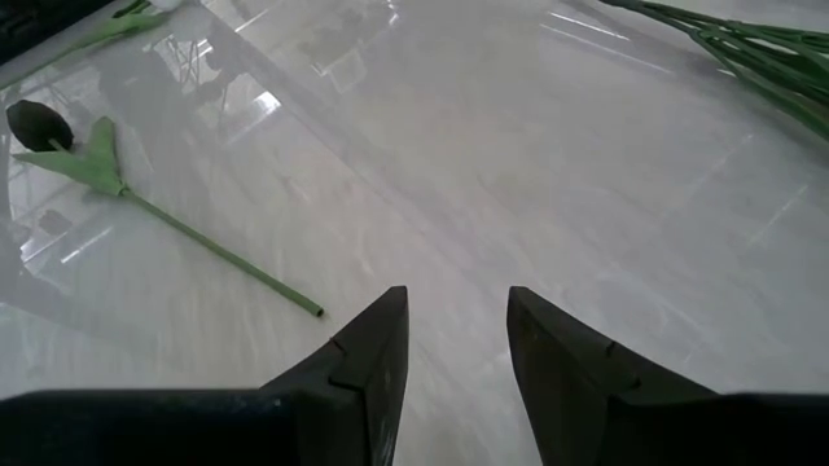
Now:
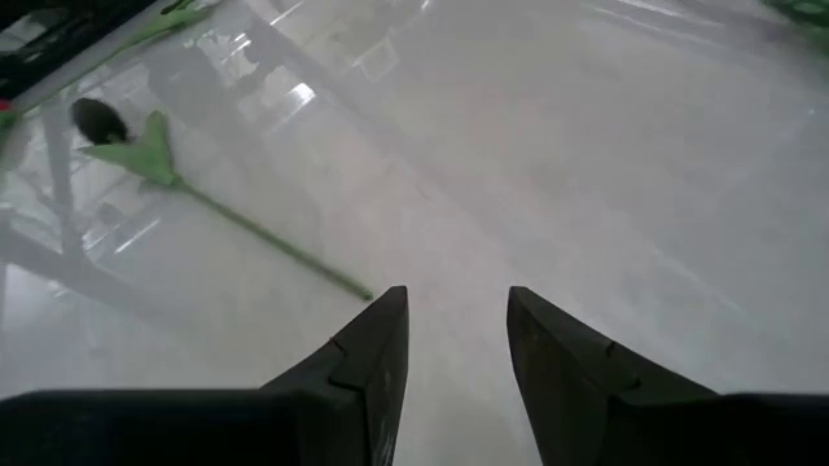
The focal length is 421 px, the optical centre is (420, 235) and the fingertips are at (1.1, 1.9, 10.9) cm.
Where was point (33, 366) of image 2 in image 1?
out of view
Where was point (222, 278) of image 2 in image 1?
[171, 293]
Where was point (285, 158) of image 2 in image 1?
[245, 168]
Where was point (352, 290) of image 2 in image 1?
[305, 306]
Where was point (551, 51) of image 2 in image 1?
[511, 68]
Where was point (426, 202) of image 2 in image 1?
[388, 214]
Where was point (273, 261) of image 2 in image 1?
[225, 275]
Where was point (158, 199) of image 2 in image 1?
[105, 210]
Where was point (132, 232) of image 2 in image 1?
[79, 242]
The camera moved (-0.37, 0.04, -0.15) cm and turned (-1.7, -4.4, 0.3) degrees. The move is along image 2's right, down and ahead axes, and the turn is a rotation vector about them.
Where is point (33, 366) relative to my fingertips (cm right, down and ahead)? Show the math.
Match in image 1: out of view, so can't triangulate
Depth ≈ 23.2 cm
Right of the camera ≈ -21.7 cm
Down from the camera ≈ 7.4 cm
Offset = (right, down, depth) − fingertips = (-21.7, 7.4, 23.2) − (1.1, 1.9, 10.9) = (-22.8, 5.5, 12.3) cm
Would closing now pinch that exact spot? no
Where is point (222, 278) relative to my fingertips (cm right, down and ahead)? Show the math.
Match in image 1: (171, 293)
Lens distortion: small
With the camera's turn undone = (171, 293) rotated by (1.7, 4.4, -0.3) degrees = (214, 279)
Disparity in x = 214 − 222 = -8 px, too small to triangulate
Depth ≈ 21.8 cm
Right of the camera ≈ -10.4 cm
Down from the camera ≈ 2.3 cm
Offset = (right, down, depth) − fingertips = (-10.4, 2.3, 21.8) − (1.1, 1.9, 10.9) = (-11.5, 0.4, 10.9) cm
Would closing now pinch that exact spot? no
